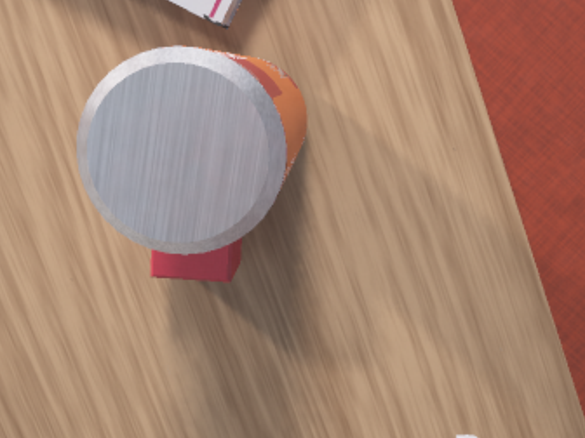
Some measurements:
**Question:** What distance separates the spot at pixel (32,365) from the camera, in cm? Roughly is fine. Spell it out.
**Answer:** thirty-four centimetres

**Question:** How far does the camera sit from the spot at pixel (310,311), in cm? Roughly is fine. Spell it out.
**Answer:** thirty-three centimetres

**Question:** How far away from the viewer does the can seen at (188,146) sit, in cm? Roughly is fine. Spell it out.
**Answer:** eighteen centimetres

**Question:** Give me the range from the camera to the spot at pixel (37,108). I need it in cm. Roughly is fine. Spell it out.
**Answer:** thirty-one centimetres

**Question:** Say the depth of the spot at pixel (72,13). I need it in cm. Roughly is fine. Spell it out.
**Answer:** thirty centimetres

